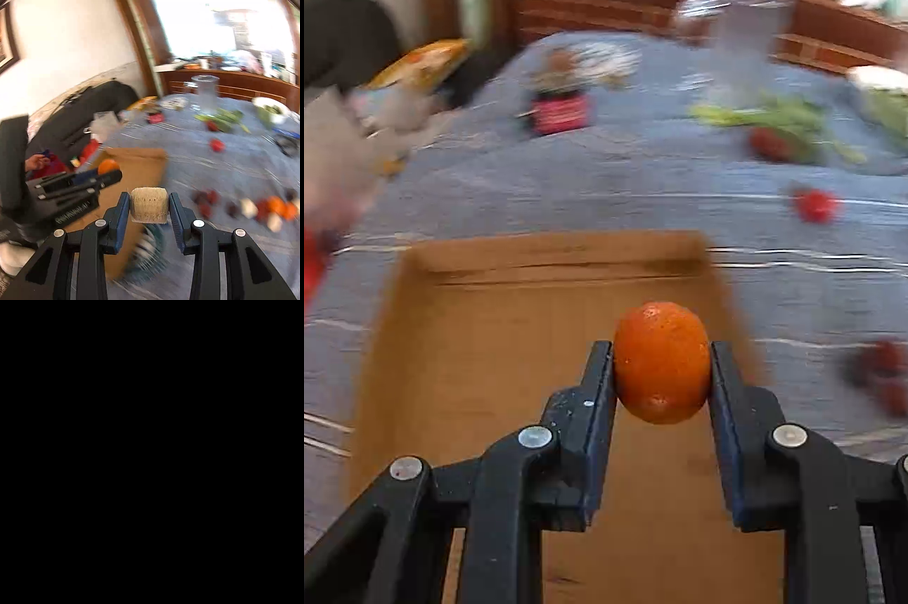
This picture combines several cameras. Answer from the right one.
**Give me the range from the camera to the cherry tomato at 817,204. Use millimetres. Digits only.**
355

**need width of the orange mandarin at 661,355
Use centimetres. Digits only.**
2.5

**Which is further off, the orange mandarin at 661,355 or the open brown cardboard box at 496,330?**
open brown cardboard box

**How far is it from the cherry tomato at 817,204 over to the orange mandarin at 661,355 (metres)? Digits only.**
0.288

